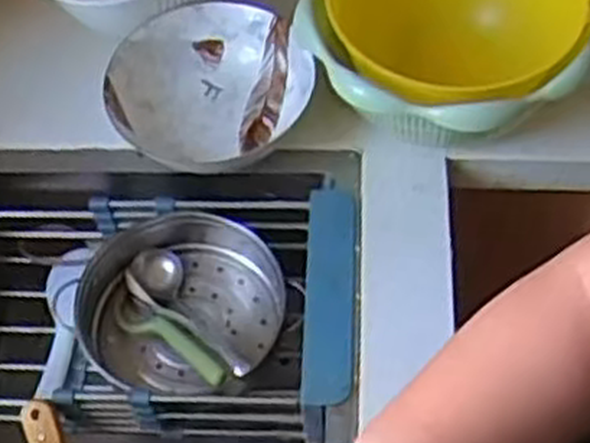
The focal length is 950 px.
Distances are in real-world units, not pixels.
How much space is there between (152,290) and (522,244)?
334 millimetres

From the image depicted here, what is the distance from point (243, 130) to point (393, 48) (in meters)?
0.15

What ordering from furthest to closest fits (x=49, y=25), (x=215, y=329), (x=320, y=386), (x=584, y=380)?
(x=49, y=25), (x=215, y=329), (x=320, y=386), (x=584, y=380)

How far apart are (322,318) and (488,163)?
8.23 inches

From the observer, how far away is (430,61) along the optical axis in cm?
85.9

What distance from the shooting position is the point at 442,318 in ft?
2.46

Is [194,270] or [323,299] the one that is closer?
[323,299]

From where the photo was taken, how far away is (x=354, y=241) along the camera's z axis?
0.78m

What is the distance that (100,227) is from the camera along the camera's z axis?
2.780ft

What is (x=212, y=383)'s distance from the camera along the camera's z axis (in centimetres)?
73.8

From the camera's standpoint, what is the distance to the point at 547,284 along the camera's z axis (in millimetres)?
445

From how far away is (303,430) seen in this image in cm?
76.1

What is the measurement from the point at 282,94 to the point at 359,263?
18.6 cm

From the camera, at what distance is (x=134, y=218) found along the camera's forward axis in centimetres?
82.5

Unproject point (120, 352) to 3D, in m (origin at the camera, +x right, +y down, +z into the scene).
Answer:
(-0.150, 0.113, 0.812)

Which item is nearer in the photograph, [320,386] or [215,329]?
[320,386]

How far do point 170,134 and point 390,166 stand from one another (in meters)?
0.19

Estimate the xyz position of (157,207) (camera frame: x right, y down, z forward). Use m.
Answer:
(-0.118, -0.012, 0.821)

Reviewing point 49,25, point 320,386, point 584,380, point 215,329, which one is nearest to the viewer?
point 584,380

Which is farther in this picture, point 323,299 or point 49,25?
point 49,25

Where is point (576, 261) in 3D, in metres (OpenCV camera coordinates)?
(0.129, 0.019, 0.441)

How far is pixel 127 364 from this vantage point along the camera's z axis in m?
0.81

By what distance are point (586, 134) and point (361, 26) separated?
214 mm
